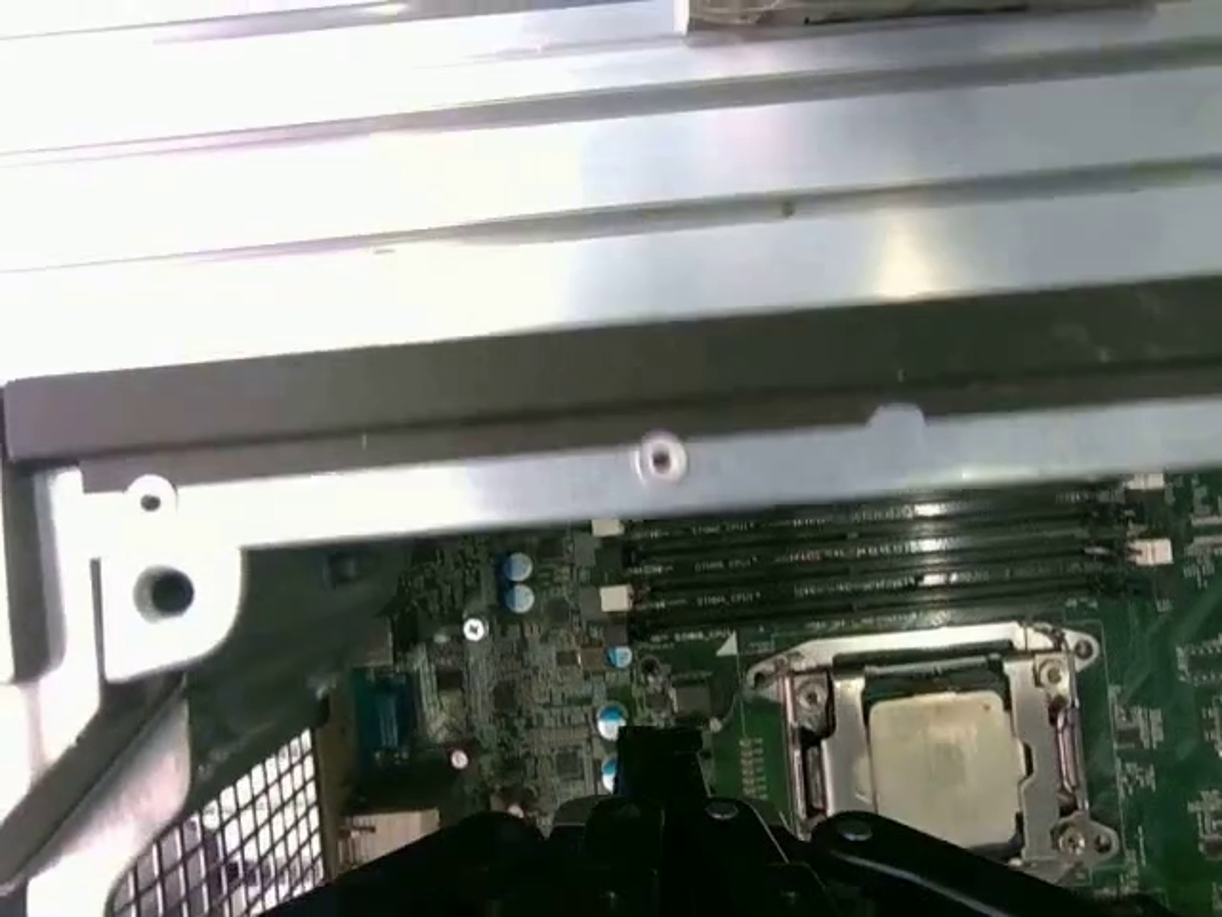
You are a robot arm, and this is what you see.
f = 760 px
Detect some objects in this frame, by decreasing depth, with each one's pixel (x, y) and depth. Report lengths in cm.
- green computer motherboard: [1022, 677]; 21.2 cm
- silver cpu processor: [970, 738]; 21.1 cm

